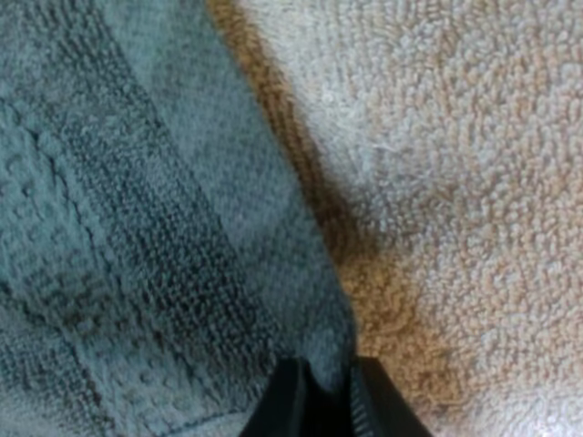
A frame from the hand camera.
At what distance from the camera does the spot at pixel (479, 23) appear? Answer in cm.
11.1
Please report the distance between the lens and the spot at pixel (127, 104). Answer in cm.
12.1
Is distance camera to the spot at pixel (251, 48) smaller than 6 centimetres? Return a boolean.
false
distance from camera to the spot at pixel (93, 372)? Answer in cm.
13.2
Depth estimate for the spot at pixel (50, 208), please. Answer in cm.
12.3
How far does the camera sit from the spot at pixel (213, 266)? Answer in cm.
12.4
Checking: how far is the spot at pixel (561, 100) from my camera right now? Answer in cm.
11.4
